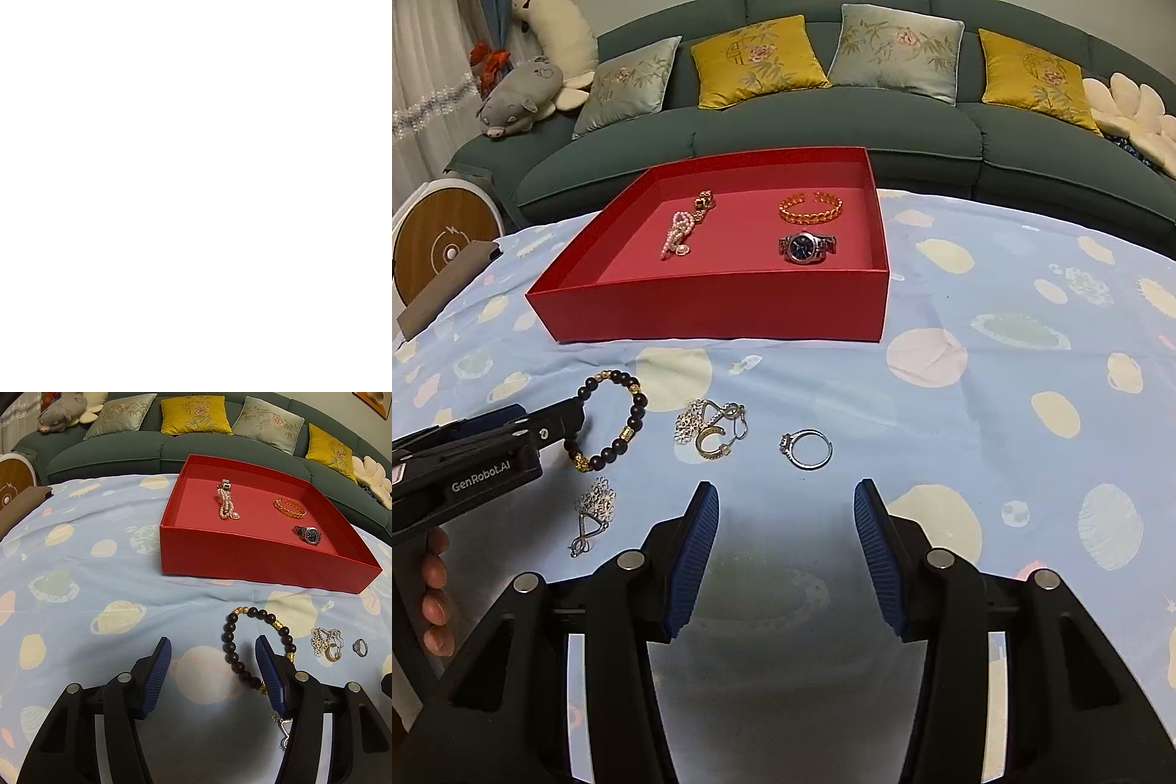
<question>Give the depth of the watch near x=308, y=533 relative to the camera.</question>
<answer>0.211 m</answer>
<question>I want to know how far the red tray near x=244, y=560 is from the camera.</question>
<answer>0.141 m</answer>
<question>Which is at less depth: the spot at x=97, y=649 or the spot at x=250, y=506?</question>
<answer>The spot at x=97, y=649</answer>
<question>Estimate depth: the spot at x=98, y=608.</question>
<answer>0.135 m</answer>
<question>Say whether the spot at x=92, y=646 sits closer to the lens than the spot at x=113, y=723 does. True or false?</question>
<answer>False</answer>
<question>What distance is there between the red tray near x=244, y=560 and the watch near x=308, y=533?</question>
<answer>0.142 m</answer>
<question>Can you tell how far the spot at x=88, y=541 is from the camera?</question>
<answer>0.181 m</answer>
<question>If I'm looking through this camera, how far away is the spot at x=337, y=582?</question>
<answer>0.155 m</answer>
